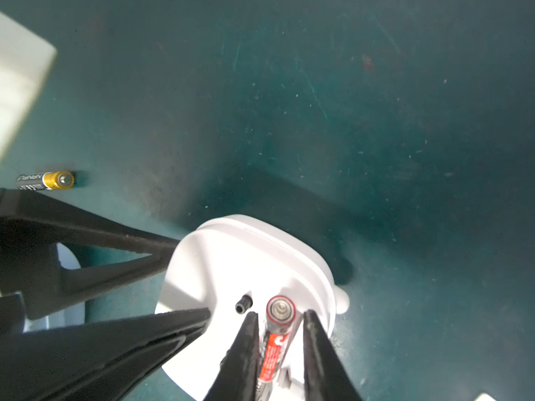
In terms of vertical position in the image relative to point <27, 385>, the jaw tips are further up.
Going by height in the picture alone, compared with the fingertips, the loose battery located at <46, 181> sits higher.
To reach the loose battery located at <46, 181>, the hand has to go left.
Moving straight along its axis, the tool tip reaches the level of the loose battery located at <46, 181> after 0.119 metres.
